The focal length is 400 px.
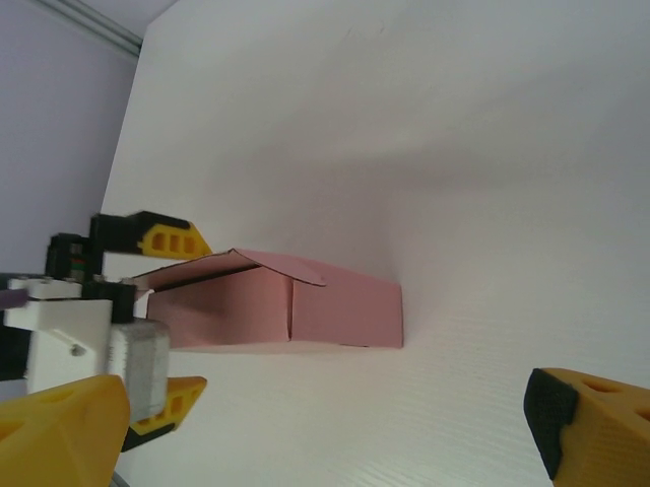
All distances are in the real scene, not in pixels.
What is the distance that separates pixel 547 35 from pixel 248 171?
28.0 cm

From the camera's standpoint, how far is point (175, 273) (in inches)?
8.30

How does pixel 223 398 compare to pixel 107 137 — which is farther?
pixel 107 137

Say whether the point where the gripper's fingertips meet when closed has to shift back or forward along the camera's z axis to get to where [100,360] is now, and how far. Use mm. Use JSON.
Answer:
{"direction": "forward", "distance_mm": 51}

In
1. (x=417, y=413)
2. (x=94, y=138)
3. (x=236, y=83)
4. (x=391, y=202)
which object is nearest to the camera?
(x=417, y=413)

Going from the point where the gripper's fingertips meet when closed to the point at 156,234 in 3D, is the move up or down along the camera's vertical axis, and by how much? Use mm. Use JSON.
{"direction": "up", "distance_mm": 40}

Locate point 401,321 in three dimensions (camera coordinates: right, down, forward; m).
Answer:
(0.048, 0.051, 0.256)

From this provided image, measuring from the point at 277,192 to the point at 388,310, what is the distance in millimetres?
175

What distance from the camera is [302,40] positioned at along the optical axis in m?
0.400

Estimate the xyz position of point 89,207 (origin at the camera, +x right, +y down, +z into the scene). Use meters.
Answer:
(-0.414, -0.062, 0.688)

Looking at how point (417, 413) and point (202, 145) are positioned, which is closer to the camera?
point (417, 413)

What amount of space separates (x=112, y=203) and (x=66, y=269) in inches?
20.47

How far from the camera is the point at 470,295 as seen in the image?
0.761 feet

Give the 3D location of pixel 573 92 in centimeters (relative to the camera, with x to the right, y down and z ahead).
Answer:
(13.8, -8.4, 21.9)

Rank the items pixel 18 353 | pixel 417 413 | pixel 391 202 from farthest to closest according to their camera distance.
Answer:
1. pixel 391 202
2. pixel 417 413
3. pixel 18 353

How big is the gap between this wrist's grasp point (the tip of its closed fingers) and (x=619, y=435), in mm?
56

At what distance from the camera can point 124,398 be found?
0.093 m

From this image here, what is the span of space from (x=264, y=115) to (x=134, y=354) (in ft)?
1.049

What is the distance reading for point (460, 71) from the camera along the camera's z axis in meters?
0.270

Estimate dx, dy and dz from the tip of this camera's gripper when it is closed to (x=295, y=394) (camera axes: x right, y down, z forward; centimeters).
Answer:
(-2.6, 8.1, 21.0)

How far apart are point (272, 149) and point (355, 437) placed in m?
0.267

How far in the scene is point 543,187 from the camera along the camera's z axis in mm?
219

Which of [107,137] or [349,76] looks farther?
[107,137]

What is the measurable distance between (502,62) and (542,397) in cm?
23.1

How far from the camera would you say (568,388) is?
0.262 feet

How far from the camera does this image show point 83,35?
2.224 ft

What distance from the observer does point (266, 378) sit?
0.327 metres
